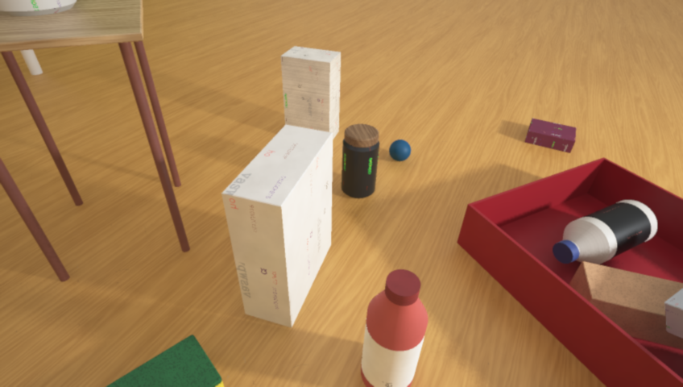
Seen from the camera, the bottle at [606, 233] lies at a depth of 523 millimeters.
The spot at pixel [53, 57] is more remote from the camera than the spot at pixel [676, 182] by 449 millimeters.
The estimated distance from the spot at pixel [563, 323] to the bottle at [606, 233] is 155 millimeters.
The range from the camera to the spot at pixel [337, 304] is 498 millimeters.
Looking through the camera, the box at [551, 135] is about 817 millimeters away.
